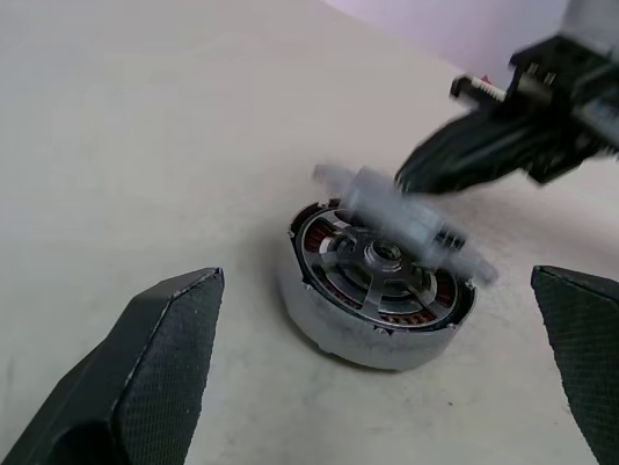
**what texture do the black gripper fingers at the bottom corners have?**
a fine grid-like texture

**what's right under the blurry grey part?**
a round, spoked motor part

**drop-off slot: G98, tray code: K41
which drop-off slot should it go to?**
it should go to slot G98.

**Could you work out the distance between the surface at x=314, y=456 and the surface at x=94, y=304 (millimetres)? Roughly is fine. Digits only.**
111

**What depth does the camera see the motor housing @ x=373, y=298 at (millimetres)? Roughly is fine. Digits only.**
196

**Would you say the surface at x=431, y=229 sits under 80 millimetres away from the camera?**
no

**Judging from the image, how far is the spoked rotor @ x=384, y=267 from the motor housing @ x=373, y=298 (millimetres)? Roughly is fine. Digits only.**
18

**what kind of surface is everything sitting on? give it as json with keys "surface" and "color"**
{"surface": "flat tabletop", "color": "off-white"}

